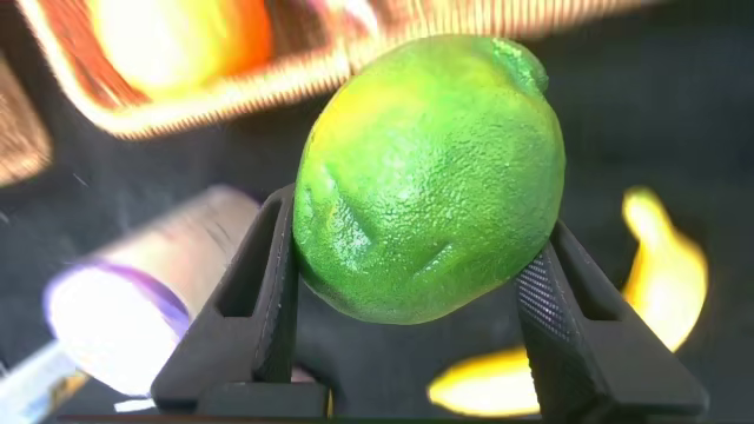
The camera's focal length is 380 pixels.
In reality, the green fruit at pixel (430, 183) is 2.6 in wide.
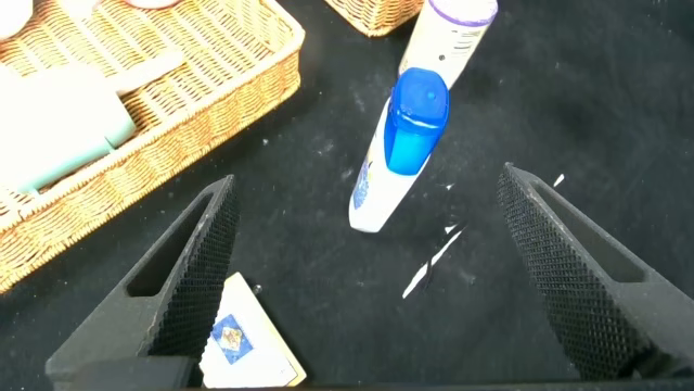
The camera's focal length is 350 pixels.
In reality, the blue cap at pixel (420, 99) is 1.2 in wide.
